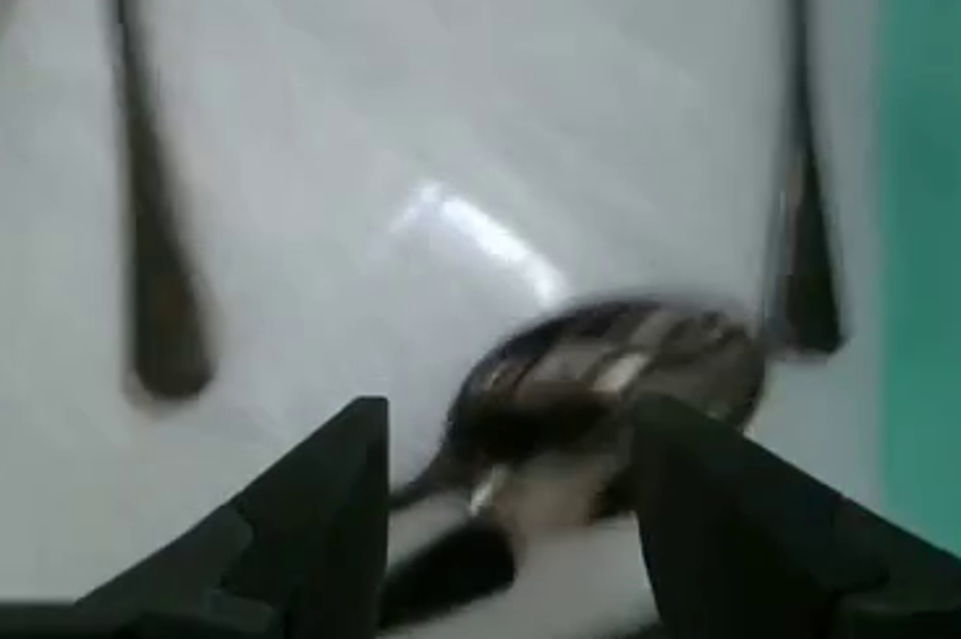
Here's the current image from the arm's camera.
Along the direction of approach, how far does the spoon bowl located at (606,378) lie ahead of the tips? 5.1 cm.
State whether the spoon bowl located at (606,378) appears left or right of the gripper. Right.
